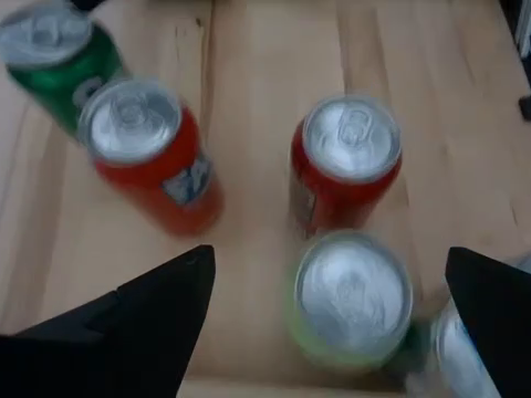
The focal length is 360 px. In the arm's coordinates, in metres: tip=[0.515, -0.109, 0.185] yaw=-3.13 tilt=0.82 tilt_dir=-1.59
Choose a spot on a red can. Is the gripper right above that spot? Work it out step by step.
Red can: at (345, 150)
Spot straight below the gripper: (321, 305)
Gap right in the picture ~ 0.015 m
Gap up in the picture ~ 0.080 m
Picture right, in the arm's axes = (cos(yaw), sin(yaw)) = (cos(-3.13), sin(-3.13)) = (-1.000, -0.012)
Picture up, in the arm's axes = (-sin(yaw), cos(yaw)) = (0.012, -1.000)
Move = gap right * picture right + gap up * picture up = 0.015 * (-1.000, -0.012) + 0.080 * (0.012, -1.000) = (-0.014, -0.080) m
New position = tip + move = (0.515, -0.109) + (-0.014, -0.080) = (0.501, -0.189) m
Distance to move = sqrt((-0.014)**2 + (-0.080)**2) = 0.081 m
Lined up (within 0.02 m)? 0.081 >= 0.02, so no
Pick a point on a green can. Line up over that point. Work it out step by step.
Green can: at (58, 50)
Spot straight below the gripper: (321, 305)
Gap right in the picture ~ -0.153 m
Gap up in the picture ~ 0.144 m
Picture right, in the arm's axes = (cos(yaw), sin(yaw)) = (cos(-3.13), sin(-3.13)) = (-1.000, -0.012)
Picture up, in the arm's axes = (-sin(yaw), cos(yaw)) = (0.012, -1.000)
Move = gap right * picture right + gap up * picture up = -0.153 * (-1.000, -0.012) + 0.144 * (0.012, -1.000) = (0.155, -0.142) m
New position = tip + move = (0.515, -0.109) + (0.155, -0.142) = (0.670, -0.251) m
Distance to move = sqrt(0.155**2 + (-0.142)**2) = 0.210 m
Lined up before moving (within 0.02 m)? 0.210 >= 0.02, so no
